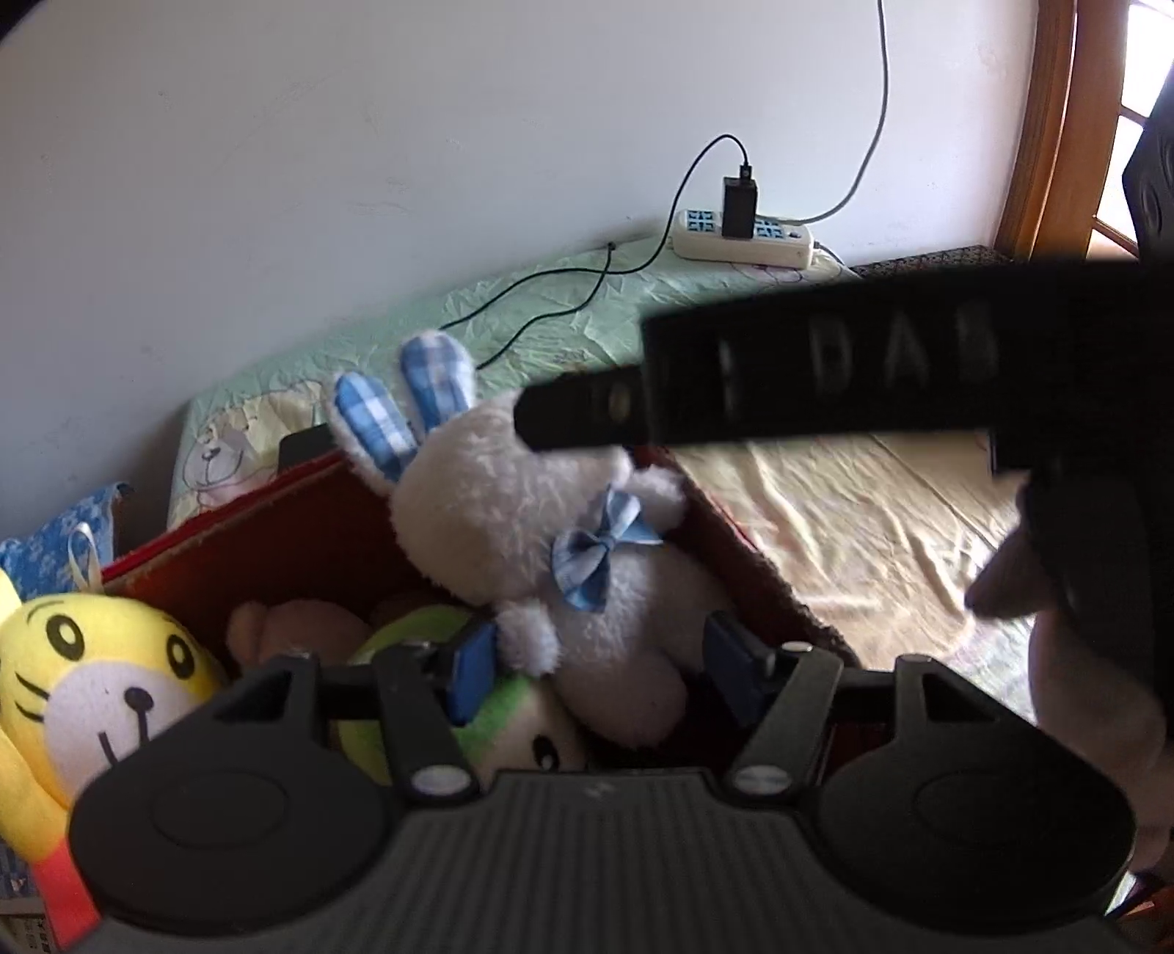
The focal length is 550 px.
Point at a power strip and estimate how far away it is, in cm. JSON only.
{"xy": [746, 251], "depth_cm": 57.3}
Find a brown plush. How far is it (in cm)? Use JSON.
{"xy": [293, 631], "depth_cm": 17.9}
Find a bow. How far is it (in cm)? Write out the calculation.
Pixel: (598, 550)
Opposite edges: (562, 593), (640, 505)
Size in the image = √((640 - 562)² + (593 - 505)²) = 118 px
Physical size ≈ 3.8 cm
Distance from the camera = focal length × physical size / size in the image = 550 × 3.8 / 118 = 17.7 cm
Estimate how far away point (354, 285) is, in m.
0.504
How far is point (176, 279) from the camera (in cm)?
38.8
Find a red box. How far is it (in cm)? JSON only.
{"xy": [308, 528], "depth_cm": 19.7}
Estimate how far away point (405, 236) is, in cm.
50.0
